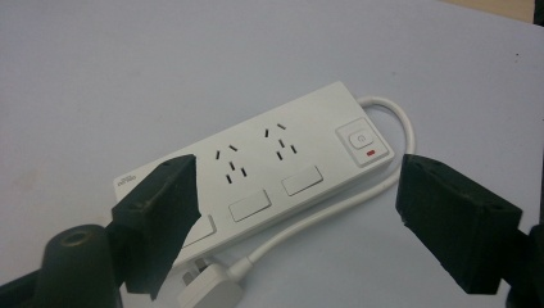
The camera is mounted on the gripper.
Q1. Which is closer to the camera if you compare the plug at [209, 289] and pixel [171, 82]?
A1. the plug at [209, 289]

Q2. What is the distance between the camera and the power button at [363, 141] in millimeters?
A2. 221 mm

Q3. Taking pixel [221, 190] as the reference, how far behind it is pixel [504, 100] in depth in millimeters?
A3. 44 mm

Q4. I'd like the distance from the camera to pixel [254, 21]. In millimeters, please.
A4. 323 mm

